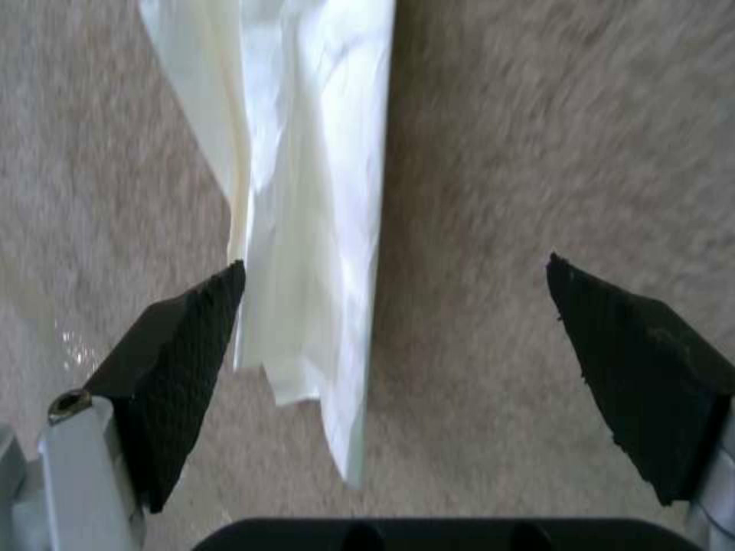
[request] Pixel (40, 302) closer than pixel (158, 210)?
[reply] no
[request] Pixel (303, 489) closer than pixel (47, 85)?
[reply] yes
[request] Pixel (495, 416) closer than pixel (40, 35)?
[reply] yes
